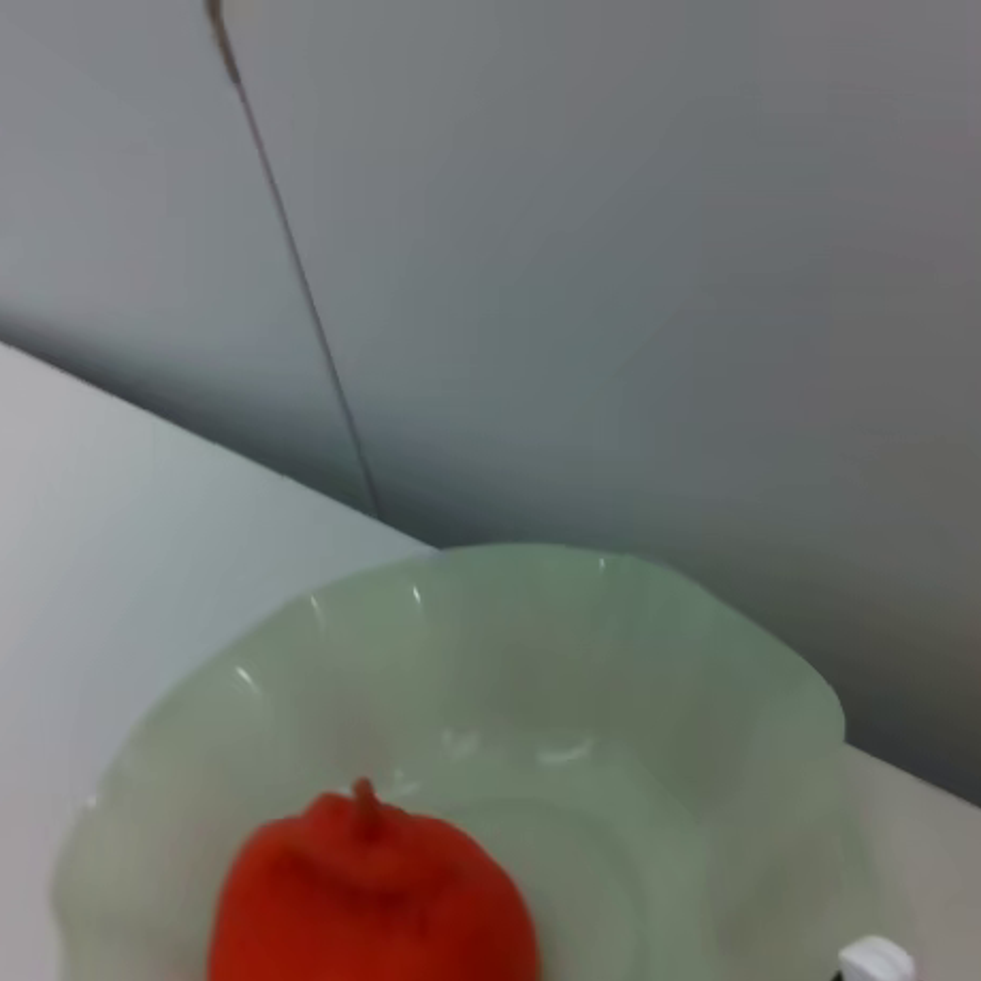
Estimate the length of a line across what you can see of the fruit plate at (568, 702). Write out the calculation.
Real size ≈ 20.8 cm
Edge pixels: (101, 784), (841, 784)
Size in pixels = 841 - 101 = 740 px
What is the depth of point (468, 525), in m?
0.554
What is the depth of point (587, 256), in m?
0.404
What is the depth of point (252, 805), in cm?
39.1
